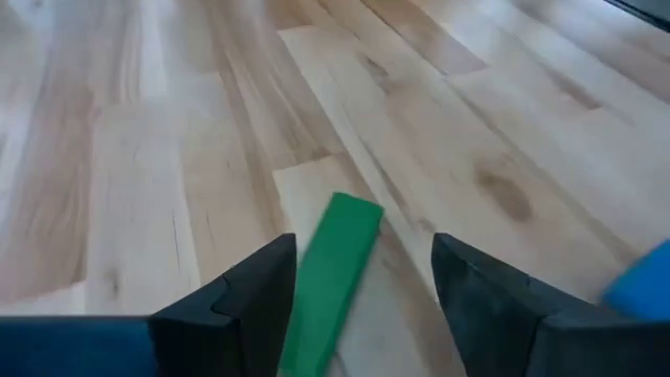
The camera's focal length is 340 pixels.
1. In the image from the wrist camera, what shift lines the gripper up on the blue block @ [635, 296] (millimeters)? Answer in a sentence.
Lining the jaws up with the blue block @ [635, 296] requires a translation of 97 mm right and 21 mm down.
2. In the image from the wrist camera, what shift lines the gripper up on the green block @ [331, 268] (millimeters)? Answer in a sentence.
Lining the jaws up with the green block @ [331, 268] requires a translation of 12 mm left and 18 mm down.
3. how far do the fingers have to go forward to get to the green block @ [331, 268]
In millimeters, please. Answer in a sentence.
For the fingertips to be even with the green block @ [331, 268], the arm must advance 18 mm.
